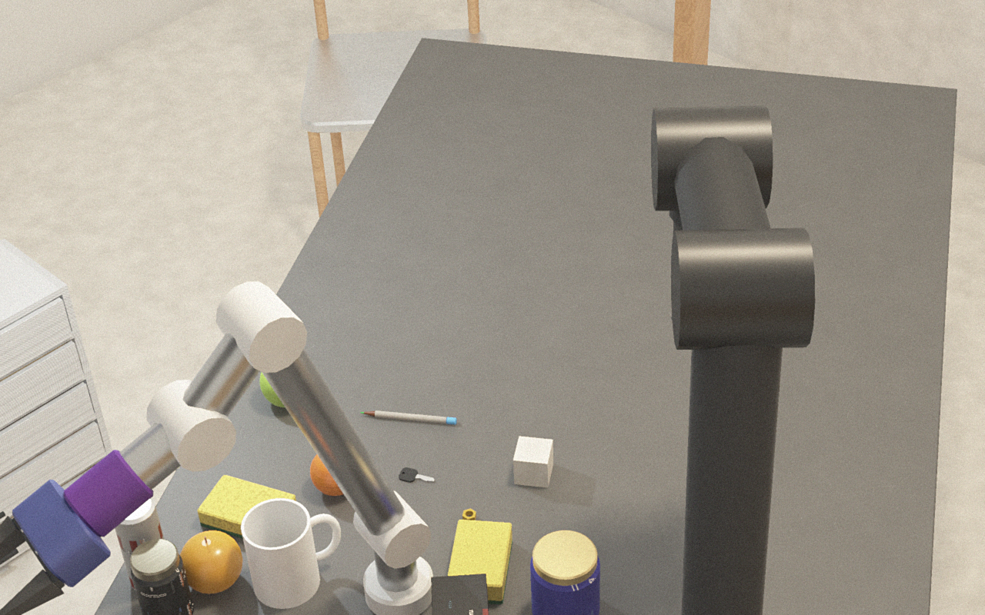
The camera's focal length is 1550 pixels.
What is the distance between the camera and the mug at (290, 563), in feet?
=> Around 6.1 feet.
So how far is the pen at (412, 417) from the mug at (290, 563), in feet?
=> Around 1.2 feet.
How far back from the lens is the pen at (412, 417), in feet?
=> Around 7.0 feet.
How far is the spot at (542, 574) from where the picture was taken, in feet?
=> Around 5.9 feet.
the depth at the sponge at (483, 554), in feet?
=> Around 6.3 feet.
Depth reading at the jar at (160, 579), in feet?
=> Around 6.0 feet.
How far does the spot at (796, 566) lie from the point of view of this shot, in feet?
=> Around 6.3 feet.
